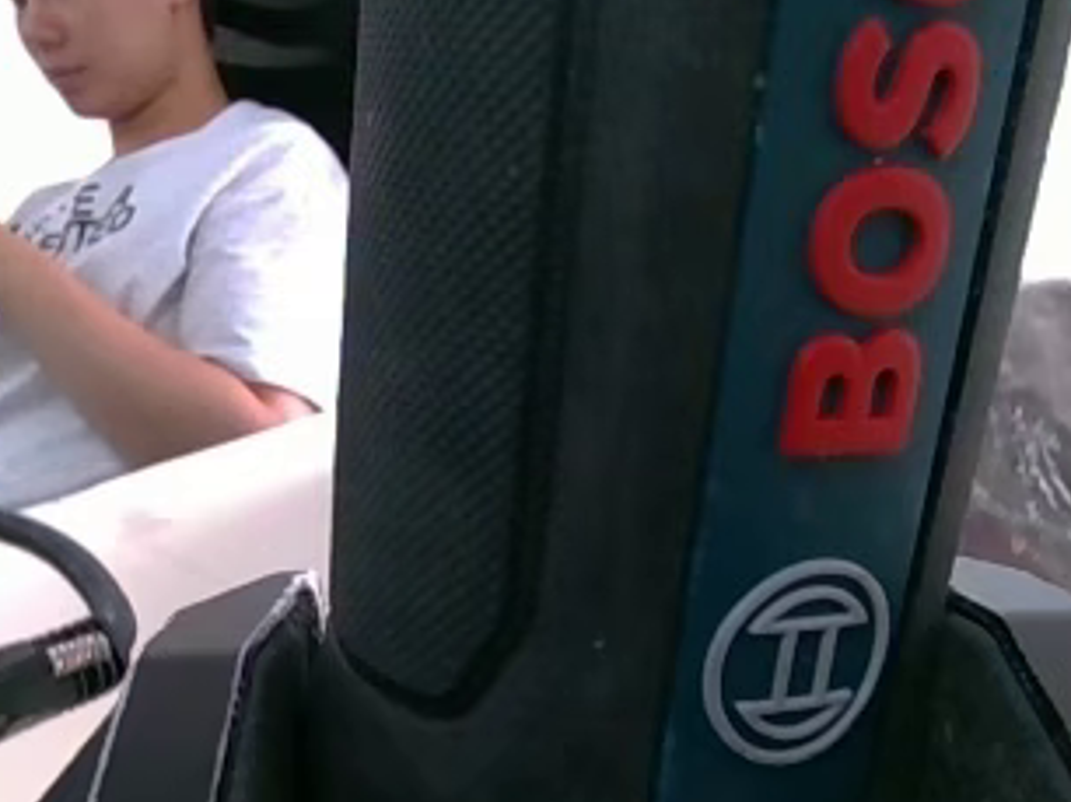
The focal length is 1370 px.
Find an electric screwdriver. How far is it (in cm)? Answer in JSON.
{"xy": [719, 15], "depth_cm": 5.8}
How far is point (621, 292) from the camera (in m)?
0.062
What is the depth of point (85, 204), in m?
1.108
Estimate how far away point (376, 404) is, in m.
0.072
